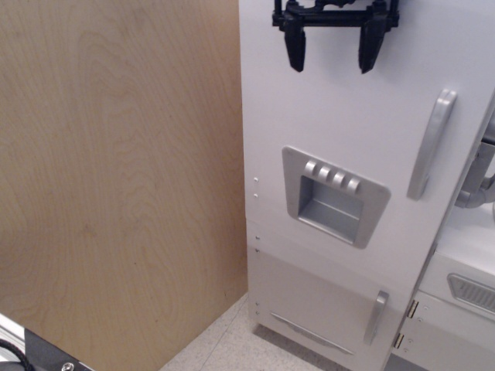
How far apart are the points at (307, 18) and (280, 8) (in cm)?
2.3
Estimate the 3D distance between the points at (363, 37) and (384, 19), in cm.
3.1
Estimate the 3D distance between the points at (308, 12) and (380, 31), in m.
0.059
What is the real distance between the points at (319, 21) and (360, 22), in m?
0.032
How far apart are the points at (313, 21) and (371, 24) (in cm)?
4.6
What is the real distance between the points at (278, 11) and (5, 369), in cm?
31.5
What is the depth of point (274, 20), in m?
0.386
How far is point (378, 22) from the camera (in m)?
0.365
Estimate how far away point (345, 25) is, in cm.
38.0
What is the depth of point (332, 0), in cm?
35.9
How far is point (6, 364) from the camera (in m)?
0.259
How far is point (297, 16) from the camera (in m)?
0.374
